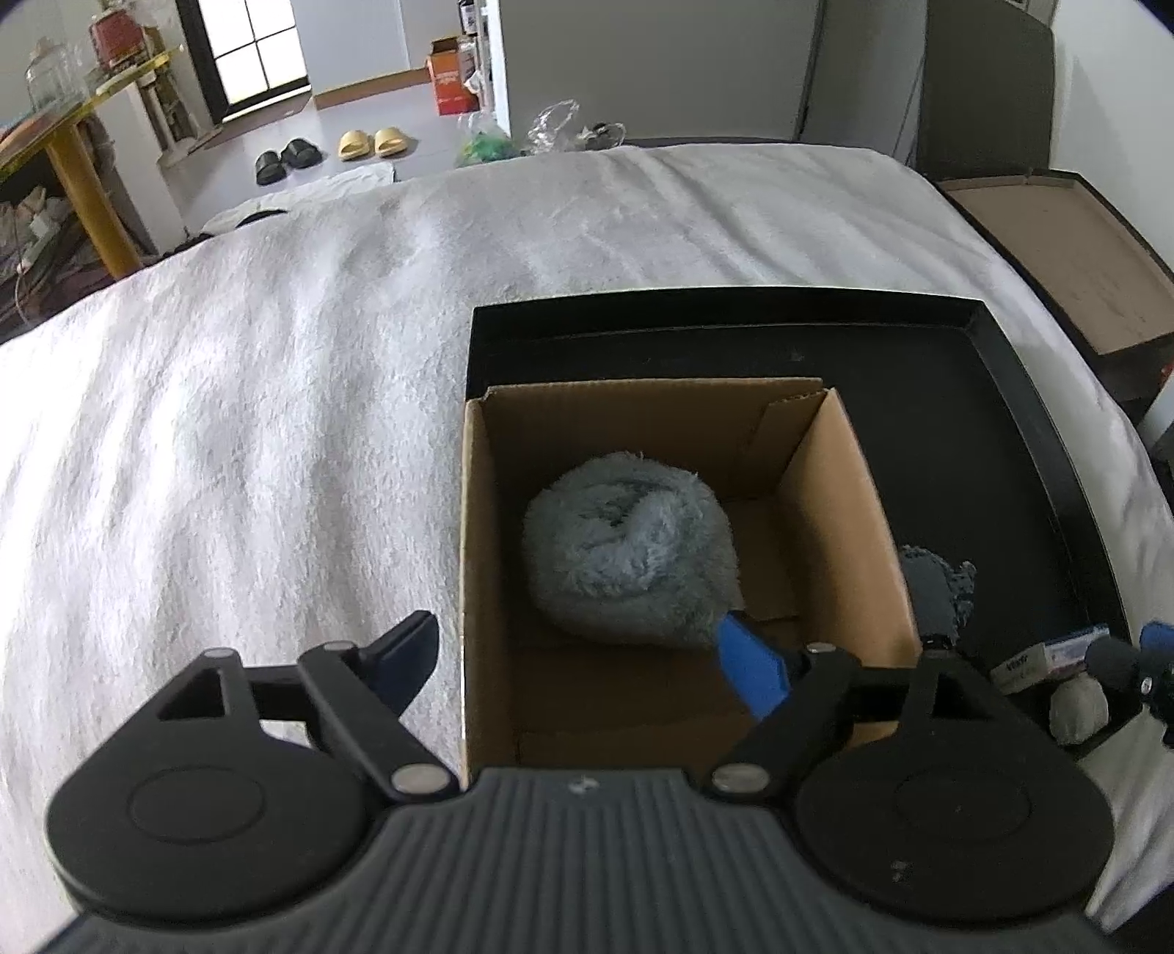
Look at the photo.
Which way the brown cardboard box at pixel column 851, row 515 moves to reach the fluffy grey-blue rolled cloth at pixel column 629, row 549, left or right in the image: left.
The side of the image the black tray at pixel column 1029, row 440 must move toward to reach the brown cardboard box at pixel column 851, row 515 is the left.
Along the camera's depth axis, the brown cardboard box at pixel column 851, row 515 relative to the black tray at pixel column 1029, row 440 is closer.
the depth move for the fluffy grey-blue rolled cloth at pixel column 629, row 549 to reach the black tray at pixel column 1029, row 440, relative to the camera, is farther
